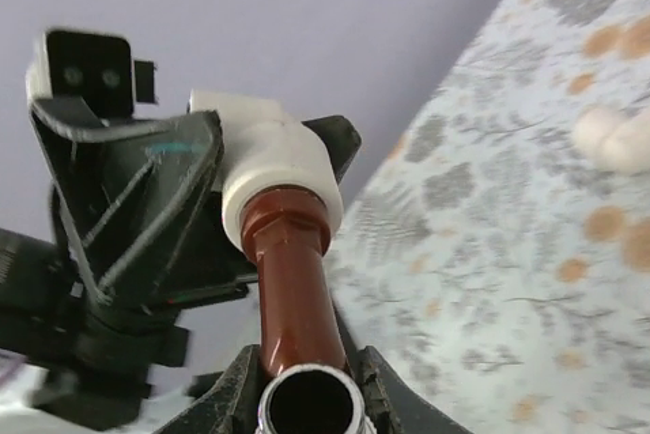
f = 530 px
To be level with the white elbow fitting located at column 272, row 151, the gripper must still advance 5 cm.
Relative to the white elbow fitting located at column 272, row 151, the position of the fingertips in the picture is lower.
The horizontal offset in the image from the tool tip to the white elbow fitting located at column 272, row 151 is 1 cm to the left.
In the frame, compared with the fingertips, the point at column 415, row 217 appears higher.
